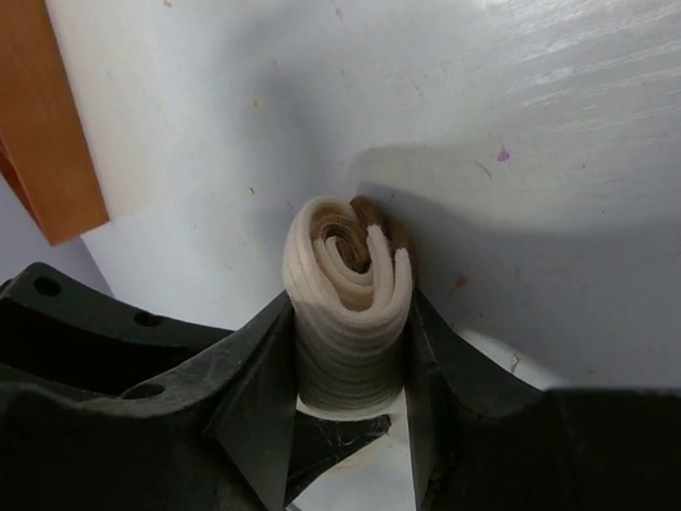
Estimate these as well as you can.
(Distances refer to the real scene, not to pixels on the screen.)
Prompt: Between the spot at [561, 190] and the spot at [191, 462], how far is it? Roughly is fine. Write numbers in words.
Response: Eighty-two millimetres.

Prompt: Between the spot at [525, 192] and the spot at [195, 424], how far is it? Roughly is fine. Write numbers in words.
Response: Eighty millimetres.

Prompt: Between the spot at [191, 273] and the spot at [214, 60], how far is it? Roughly is fine. Write numbers in words.
Response: One hundred eighty-one millimetres.

